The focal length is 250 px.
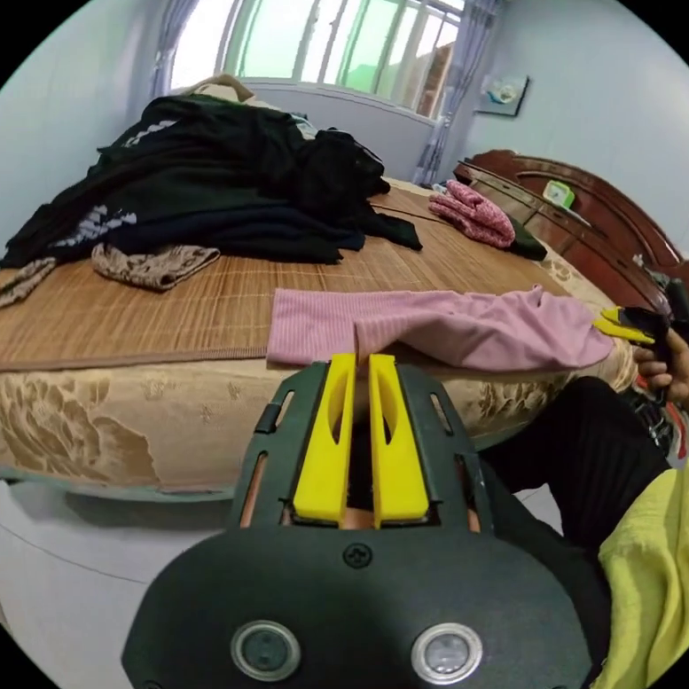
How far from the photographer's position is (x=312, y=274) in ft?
1.846

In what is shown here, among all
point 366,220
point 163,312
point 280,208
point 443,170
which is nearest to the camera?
point 163,312

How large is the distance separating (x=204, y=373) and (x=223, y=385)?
0.033 m

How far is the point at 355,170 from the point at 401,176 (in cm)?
307.9

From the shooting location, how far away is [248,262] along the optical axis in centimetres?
54.8

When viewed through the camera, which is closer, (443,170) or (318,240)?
(318,240)

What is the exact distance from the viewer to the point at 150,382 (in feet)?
0.968

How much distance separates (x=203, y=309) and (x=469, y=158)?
3783 millimetres

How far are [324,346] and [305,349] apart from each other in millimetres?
30

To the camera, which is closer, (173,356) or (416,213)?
(173,356)

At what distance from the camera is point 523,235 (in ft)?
4.660

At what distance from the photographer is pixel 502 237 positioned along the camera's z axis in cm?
125.0

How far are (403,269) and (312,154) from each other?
0.437m

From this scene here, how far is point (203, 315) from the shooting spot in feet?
1.296

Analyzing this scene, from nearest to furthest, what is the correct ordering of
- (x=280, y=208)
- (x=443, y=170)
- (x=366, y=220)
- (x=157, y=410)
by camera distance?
(x=157, y=410) < (x=280, y=208) < (x=366, y=220) < (x=443, y=170)

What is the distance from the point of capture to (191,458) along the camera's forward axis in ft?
1.039

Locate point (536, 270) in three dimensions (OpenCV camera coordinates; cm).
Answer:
(120.6, -48.8, 125.5)

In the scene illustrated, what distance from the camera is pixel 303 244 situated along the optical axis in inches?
23.72

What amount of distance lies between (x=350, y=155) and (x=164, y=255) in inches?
23.92

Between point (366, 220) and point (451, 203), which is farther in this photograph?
point (451, 203)

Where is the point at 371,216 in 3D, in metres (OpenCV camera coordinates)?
(0.093, -0.469, 0.849)

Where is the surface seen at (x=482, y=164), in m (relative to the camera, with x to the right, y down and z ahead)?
(1.662, -2.258, 2.330)

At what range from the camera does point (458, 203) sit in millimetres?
1209
